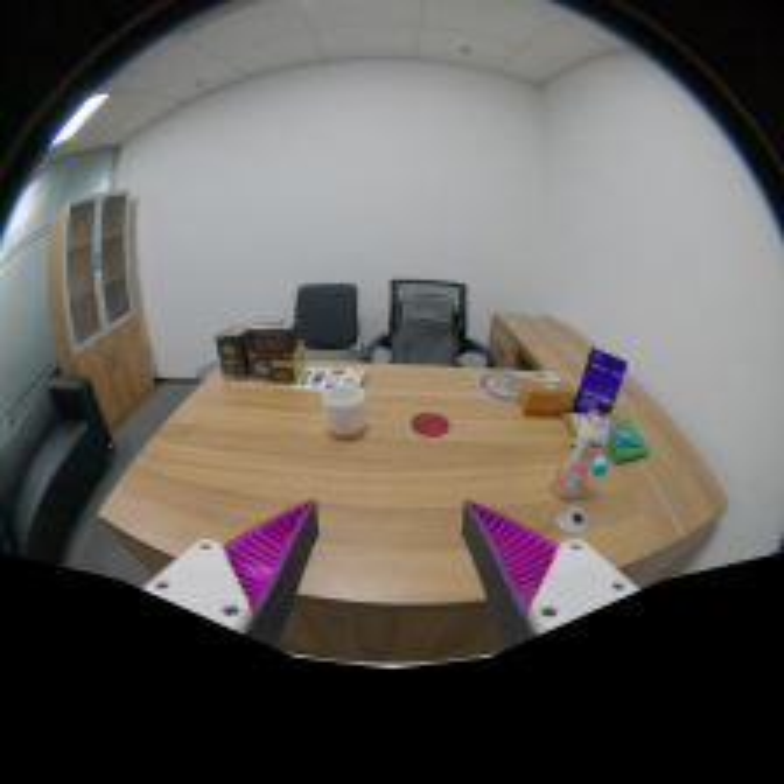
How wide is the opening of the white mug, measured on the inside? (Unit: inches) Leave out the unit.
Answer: 3
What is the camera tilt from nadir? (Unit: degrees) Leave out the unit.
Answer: 60
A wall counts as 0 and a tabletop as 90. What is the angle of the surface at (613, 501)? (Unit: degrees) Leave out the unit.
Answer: 90
